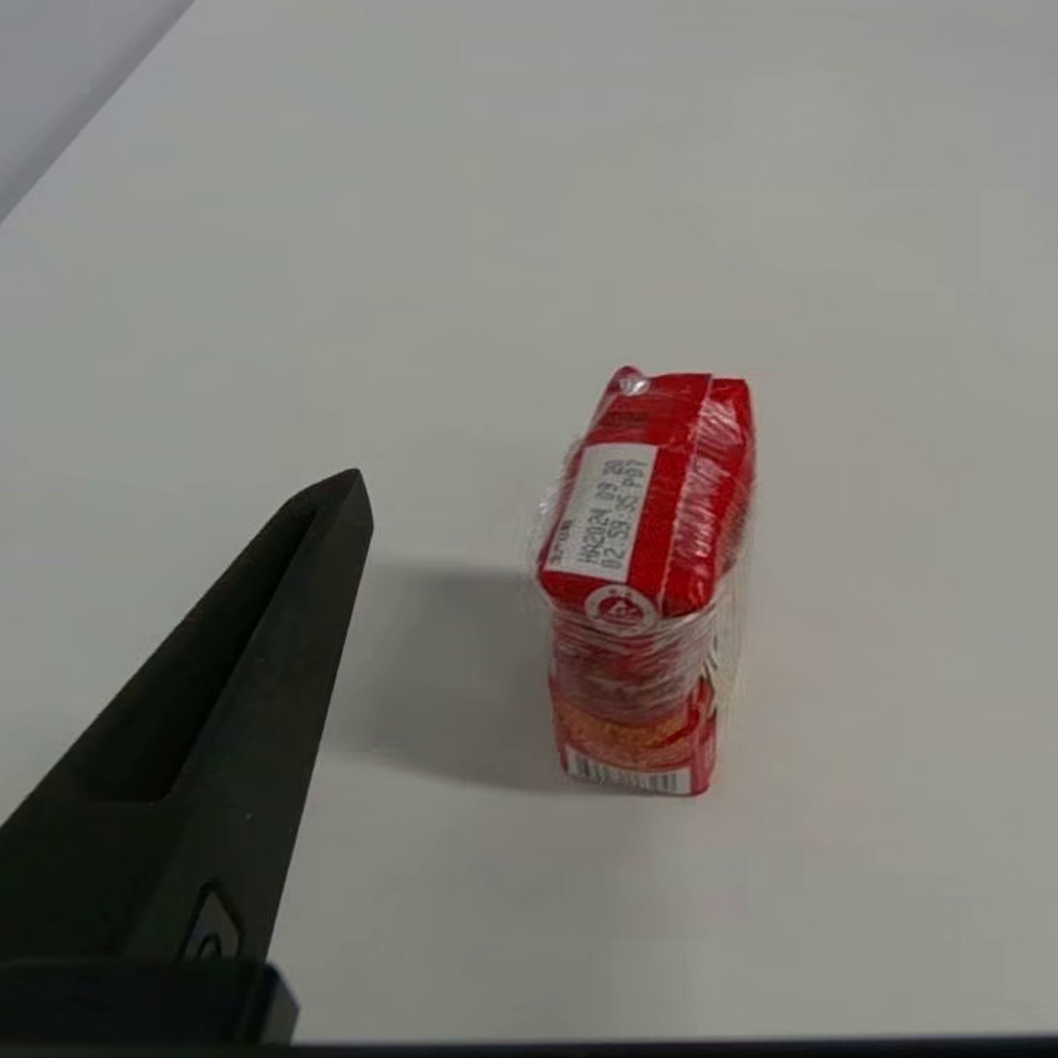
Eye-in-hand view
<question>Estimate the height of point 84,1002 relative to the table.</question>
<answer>It's 14.5 cm up.</answer>
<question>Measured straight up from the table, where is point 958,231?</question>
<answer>It's 0.0 cm up.</answer>
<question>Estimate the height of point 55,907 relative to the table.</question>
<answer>Its height is 14.0 cm.</answer>
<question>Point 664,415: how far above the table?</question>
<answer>Its height is 8.5 cm.</answer>
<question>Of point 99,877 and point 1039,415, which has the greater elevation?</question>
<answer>It's point 99,877.</answer>
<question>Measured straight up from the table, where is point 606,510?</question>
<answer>It's 8.5 cm up.</answer>
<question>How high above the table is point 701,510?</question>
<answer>Its height is 8.4 cm.</answer>
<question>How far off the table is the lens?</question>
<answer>It's 20.8 cm up.</answer>
